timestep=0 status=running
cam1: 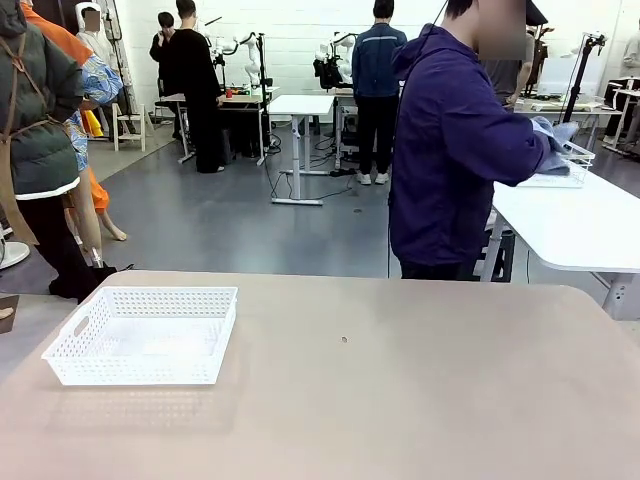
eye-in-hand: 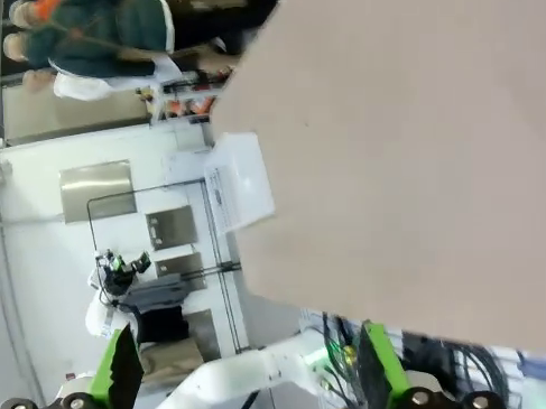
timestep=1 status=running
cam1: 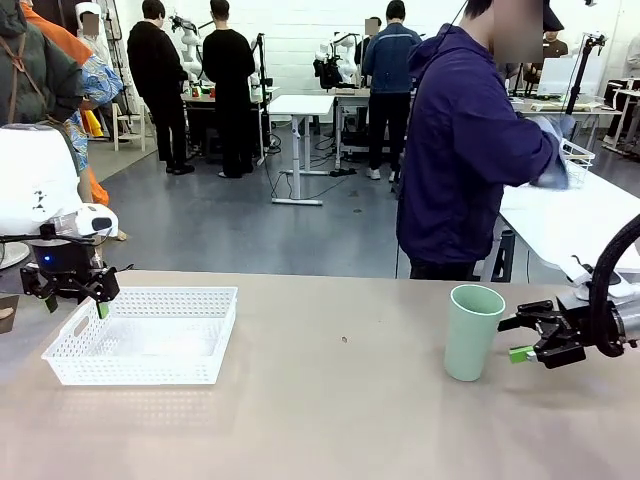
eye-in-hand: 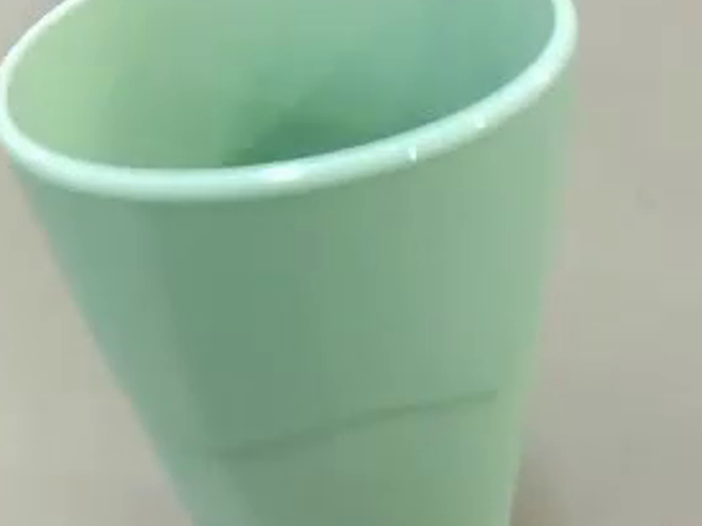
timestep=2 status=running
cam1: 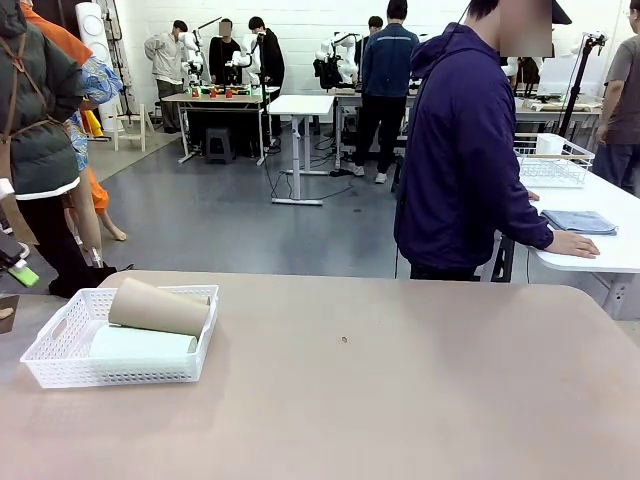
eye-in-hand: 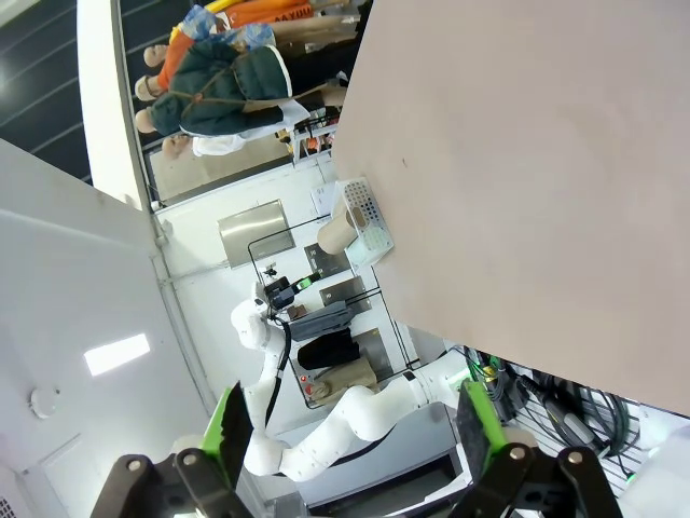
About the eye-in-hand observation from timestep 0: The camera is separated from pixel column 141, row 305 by 3.74 meters.
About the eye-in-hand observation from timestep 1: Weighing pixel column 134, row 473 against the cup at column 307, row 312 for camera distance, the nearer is the cup at column 307, row 312.
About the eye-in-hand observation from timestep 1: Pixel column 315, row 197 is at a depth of 0.10 meters.
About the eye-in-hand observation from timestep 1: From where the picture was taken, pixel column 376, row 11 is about 0.17 meters away.
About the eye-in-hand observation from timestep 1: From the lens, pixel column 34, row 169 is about 0.11 meters away.
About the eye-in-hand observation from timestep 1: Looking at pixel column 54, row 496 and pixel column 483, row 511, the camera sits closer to pixel column 483, row 511.
